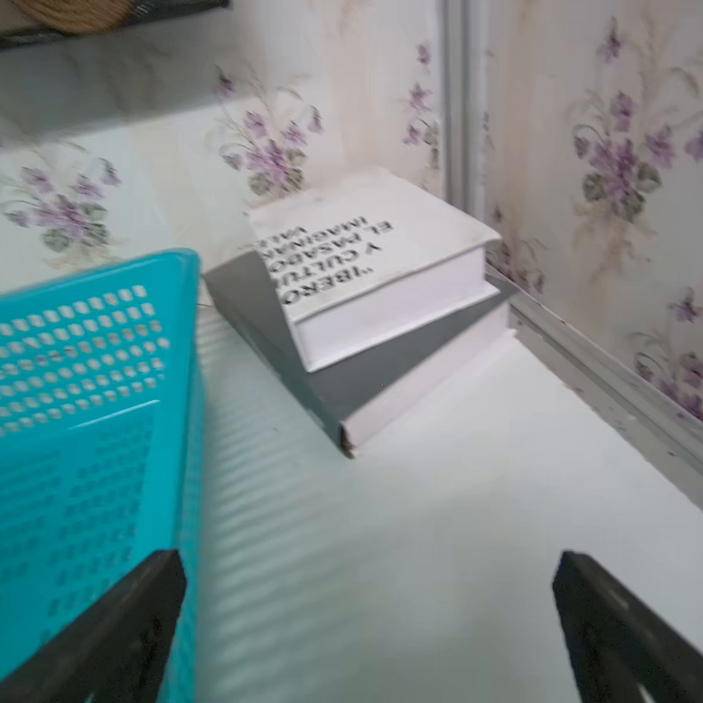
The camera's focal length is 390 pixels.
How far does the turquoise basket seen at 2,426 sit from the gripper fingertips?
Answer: about 34.1 centimeters
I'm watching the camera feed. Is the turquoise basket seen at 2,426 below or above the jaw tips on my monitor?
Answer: above
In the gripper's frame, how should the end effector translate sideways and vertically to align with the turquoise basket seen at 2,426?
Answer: 27.5 centimeters to the left and 9.4 centimeters down
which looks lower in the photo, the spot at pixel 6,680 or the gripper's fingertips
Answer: the spot at pixel 6,680
